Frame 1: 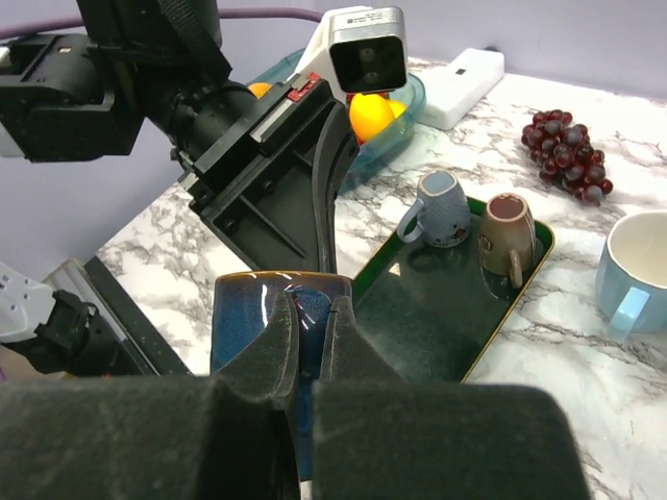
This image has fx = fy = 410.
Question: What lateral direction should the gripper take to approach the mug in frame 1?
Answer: right

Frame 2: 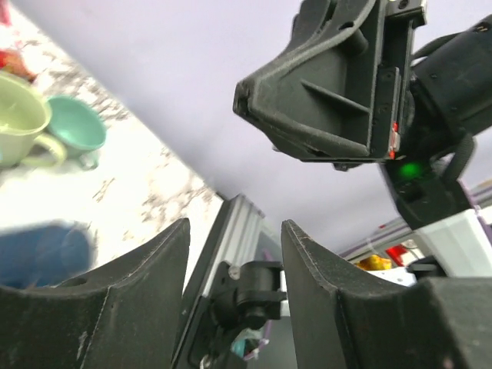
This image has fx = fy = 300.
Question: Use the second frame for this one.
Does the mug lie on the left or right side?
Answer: left

